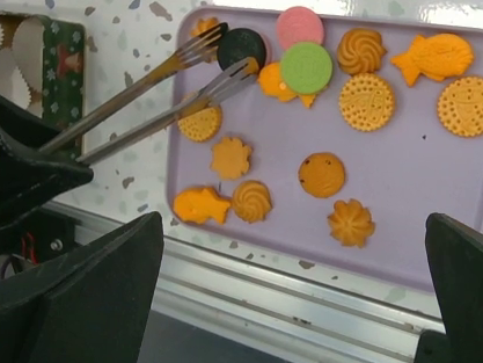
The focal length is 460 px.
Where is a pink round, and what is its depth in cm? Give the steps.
Pixel: (300, 26)
Opposite edges: (277, 29), (322, 23)
Apparent size = sqrt((322 - 277)^2 + (29 - 23)^2) = 45 px
True size ≈ 4.1 cm
Distance from the camera = focal length * true size / apparent size = 460 * 4.1 / 45 = 41.9 cm
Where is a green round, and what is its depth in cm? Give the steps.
Pixel: (305, 63)
Opposite edges: (306, 42), (306, 94)
Apparent size = 94 - 42 = 52 px
True size ≈ 4.4 cm
Distance from the camera = focal length * true size / apparent size = 460 * 4.4 / 52 = 38.9 cm
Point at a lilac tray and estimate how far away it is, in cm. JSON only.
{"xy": [410, 171], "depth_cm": 38.7}
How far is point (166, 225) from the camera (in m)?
0.496
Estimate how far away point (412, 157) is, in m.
0.384
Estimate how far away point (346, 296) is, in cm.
42.9
